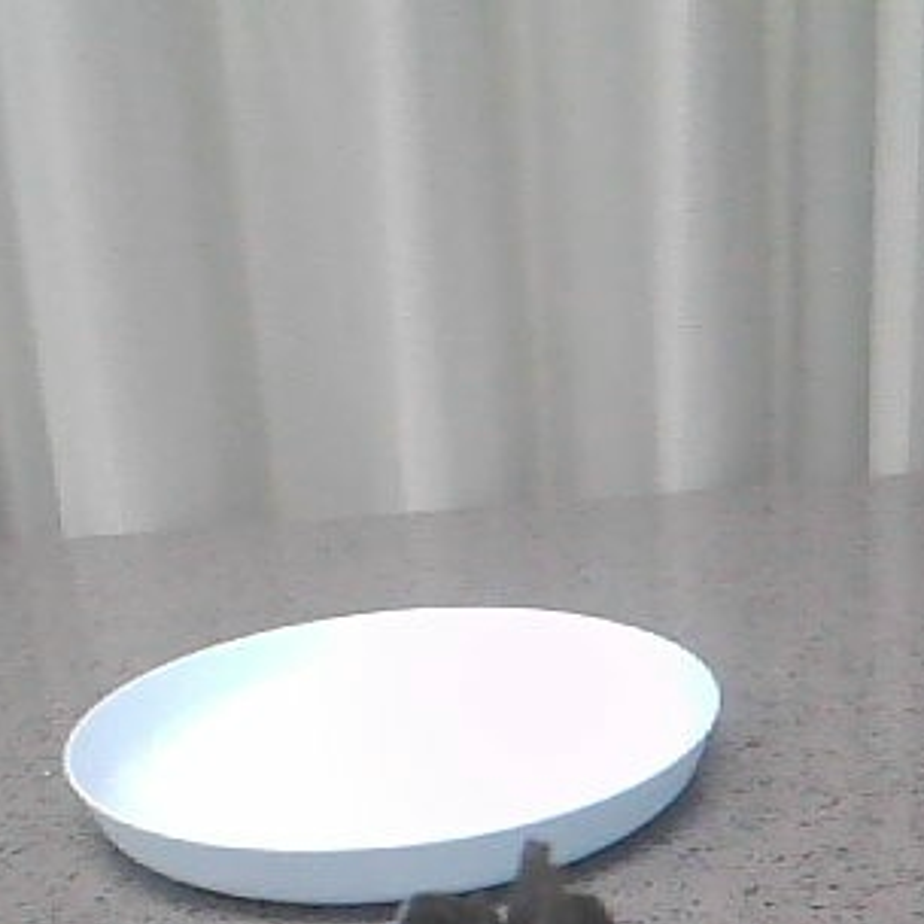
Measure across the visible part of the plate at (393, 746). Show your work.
True span ≈ 17.4 cm
Opposite edges: (80, 800), (718, 709)
Span in the image = √((718 - 80)² + (800 - 709)²) = 644 px
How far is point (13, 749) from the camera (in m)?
0.474
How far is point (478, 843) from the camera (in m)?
0.341
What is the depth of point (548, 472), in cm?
76.5
